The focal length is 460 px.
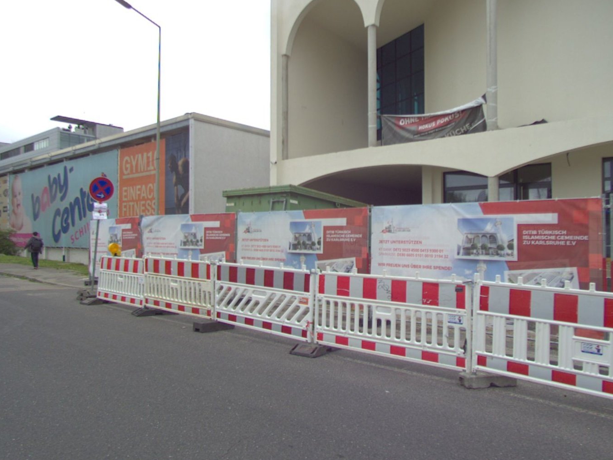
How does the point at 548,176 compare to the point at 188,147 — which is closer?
the point at 548,176

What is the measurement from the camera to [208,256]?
10516 mm

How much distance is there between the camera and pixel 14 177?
128 feet

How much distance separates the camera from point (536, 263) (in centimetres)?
595

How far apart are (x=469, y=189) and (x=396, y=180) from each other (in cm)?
667

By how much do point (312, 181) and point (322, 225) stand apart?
9.88 m

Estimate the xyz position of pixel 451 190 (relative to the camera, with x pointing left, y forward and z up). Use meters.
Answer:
(-5.15, 16.03, 1.38)

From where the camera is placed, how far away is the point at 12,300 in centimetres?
1082

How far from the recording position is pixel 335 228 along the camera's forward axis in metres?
8.24

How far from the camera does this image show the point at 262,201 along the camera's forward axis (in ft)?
39.7

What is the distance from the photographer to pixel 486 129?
44.9 ft

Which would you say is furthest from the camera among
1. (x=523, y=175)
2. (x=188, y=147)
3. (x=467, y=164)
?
(x=188, y=147)

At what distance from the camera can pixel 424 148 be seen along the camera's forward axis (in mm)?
14758

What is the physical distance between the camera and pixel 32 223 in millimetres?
36234

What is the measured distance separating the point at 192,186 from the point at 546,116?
15616 mm

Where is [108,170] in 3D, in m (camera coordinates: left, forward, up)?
(12.32, 28.44, 3.62)

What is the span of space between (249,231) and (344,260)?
2.57 m

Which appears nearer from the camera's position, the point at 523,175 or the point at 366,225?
the point at 366,225

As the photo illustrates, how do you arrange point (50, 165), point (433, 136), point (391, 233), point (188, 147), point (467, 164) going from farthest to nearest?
point (50, 165) → point (188, 147) → point (433, 136) → point (467, 164) → point (391, 233)

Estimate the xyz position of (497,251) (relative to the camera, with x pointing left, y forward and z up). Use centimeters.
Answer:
(-266, 630, -29)

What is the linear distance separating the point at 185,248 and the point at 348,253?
15.6ft

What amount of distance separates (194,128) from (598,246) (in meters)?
19.9

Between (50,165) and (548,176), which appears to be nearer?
(548,176)
